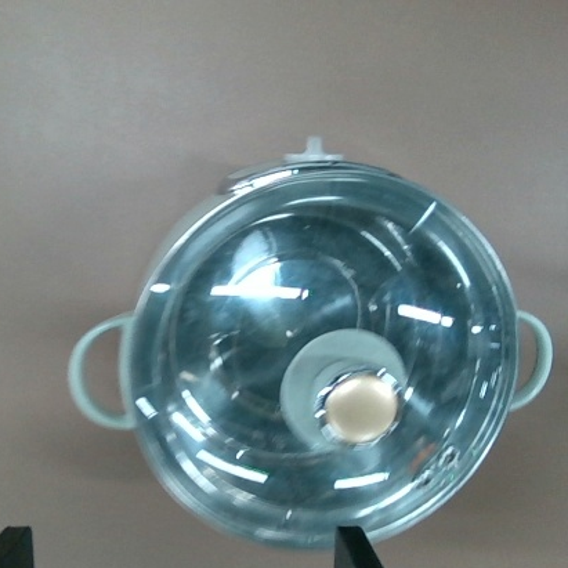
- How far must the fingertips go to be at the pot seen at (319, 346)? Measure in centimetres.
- 13.8cm.
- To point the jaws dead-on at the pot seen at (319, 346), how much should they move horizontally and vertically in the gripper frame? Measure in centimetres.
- Right 6.2cm / up 4.8cm.
